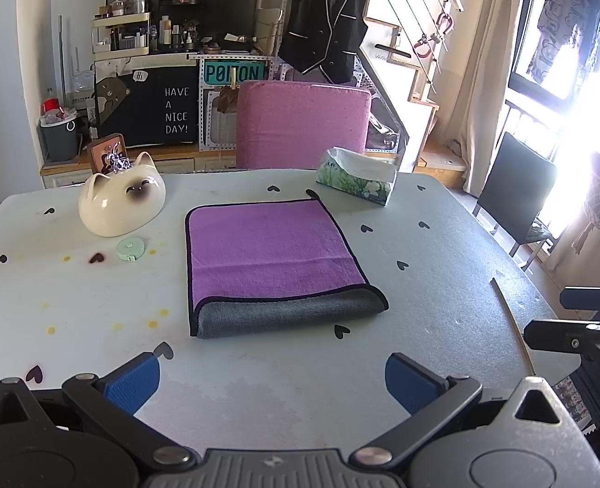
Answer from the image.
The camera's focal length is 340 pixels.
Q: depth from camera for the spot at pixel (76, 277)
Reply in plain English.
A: Its depth is about 47 cm.
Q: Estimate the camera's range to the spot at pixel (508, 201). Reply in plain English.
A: 153 cm.
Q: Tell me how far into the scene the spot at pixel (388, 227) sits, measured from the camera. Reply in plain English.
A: It's about 72 cm away.
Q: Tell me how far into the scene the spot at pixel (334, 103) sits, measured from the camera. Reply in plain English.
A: The depth is 177 cm.
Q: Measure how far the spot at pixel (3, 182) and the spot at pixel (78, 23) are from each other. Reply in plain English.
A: That's roughly 113 cm.
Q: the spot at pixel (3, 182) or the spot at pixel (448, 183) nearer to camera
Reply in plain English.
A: The spot at pixel (3, 182) sits closer.
